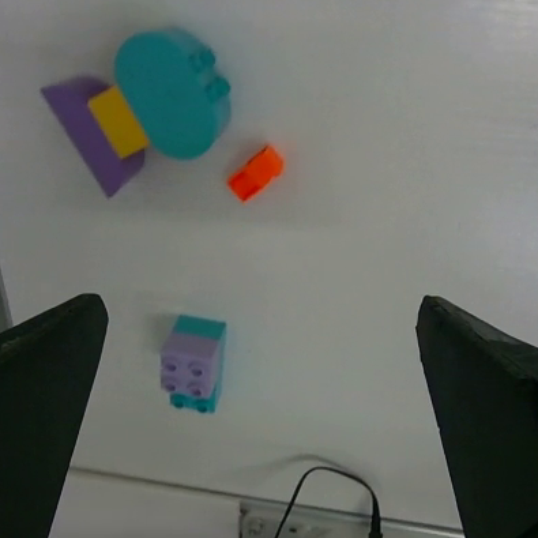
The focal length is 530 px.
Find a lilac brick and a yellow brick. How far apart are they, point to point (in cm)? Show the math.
Lilac brick: pixel (67, 98), depth: about 26.5 cm
Yellow brick: pixel (116, 119), depth: about 26.5 cm
Difference in the image plane: about 2.7 cm
Depth difference = 26.5 - 26.5 = 0.0 cm
Straight-line distance = sqrt(difference in the image plane^2 + depth difference^2) = sqrt(2.7^2 + 0.0^2) = 2.7 cm
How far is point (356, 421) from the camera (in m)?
0.368
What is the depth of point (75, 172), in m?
0.318
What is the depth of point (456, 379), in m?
0.116
